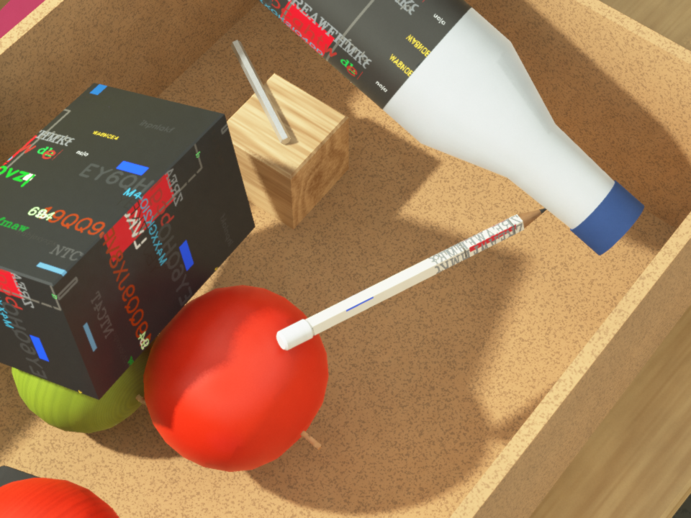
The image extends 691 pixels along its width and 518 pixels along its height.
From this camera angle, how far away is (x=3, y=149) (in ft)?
2.270

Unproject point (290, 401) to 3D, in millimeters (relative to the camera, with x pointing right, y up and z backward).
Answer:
(-23, -60, -608)

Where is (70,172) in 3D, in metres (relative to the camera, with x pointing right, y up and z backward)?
(-0.114, 0.036, -0.603)

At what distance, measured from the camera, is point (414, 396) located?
691 millimetres

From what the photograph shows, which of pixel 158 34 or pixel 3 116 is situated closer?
pixel 3 116

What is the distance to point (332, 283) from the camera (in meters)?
0.723

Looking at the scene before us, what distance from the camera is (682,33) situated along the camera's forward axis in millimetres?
812

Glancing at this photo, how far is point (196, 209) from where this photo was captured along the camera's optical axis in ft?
2.025

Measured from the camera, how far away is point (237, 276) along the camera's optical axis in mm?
725

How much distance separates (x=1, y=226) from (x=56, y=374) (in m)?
0.065

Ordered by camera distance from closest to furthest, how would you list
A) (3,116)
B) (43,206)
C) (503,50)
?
(43,206), (503,50), (3,116)

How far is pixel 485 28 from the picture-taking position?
2.070ft

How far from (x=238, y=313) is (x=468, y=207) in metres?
0.181

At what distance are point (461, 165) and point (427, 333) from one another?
0.102m

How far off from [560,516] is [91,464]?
8.55 inches

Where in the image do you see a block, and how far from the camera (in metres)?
[294,162], 0.704 metres

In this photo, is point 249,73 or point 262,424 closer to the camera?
point 262,424

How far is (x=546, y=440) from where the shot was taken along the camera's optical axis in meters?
0.580
